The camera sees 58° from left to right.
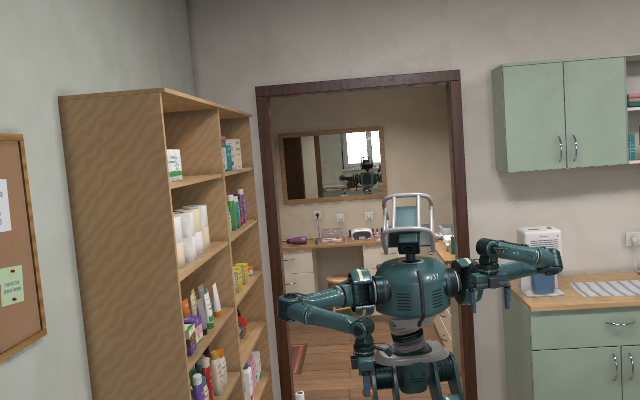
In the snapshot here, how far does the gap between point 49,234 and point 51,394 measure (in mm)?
482

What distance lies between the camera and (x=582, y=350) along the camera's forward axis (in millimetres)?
2959

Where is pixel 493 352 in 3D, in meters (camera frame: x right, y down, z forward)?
(1.082, 0.951, 3.579)

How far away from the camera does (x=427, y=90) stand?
19.339ft

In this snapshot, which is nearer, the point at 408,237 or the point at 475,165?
the point at 408,237

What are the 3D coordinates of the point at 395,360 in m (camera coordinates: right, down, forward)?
(0.300, 0.637, 2.276)

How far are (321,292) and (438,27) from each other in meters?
2.019

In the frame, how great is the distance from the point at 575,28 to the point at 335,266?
350.2cm

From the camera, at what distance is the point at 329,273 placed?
20.099 ft

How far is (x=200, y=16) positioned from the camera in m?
3.493

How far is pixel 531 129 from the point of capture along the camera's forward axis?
3.172 meters

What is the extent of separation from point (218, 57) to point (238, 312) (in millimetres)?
1540

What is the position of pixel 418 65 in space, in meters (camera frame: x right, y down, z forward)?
(0.591, -0.807, 3.443)

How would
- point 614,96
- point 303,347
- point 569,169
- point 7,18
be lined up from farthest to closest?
point 303,347
point 569,169
point 614,96
point 7,18

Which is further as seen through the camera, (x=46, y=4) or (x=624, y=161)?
(x=624, y=161)

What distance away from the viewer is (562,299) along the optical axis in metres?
3.014

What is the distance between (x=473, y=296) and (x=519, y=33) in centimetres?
205.5

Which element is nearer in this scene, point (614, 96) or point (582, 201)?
point (614, 96)

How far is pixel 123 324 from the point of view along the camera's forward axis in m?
1.942

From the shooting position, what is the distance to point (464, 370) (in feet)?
11.827

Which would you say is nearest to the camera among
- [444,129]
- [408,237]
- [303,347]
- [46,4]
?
[46,4]

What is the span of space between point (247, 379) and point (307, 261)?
8.648 ft

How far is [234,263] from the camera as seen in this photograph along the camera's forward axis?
3524mm
